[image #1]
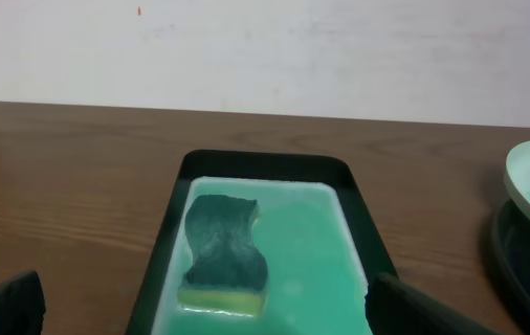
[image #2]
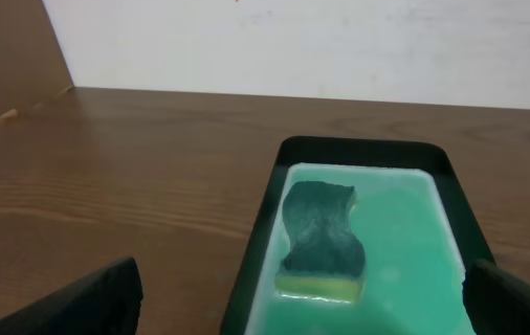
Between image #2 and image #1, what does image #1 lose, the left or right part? left
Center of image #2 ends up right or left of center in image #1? left
